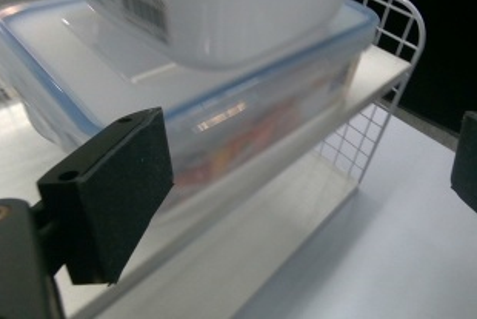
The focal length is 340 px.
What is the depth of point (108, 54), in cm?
15.7
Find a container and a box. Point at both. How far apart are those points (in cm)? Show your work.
Container: at (217, 6), depth ≈ 12.9 cm
Box: at (86, 76), depth ≈ 14.4 cm
Difference in the image plane ≈ 6.5 cm
Depth difference = 14.4 - 12.9 = 1.5 cm
Straight-line distance = √(difference in the image plane² + depth difference²) = √(6.5² + 1.5²) = 6.7 cm
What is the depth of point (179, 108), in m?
0.137
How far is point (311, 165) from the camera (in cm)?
46.0
